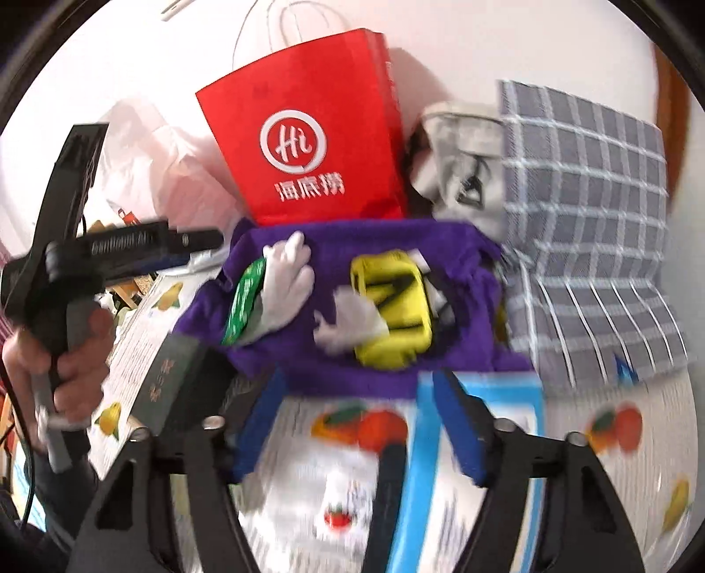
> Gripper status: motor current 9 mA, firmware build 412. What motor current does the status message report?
The reported motor current is 9 mA.
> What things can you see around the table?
Paper bag, purple cloth, yellow item, checked fabric, plastic bag, dark box
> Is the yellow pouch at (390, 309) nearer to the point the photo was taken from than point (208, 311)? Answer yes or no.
yes
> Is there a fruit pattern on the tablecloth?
Yes, there is
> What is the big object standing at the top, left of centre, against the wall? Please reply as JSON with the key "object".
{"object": "red paper bag"}
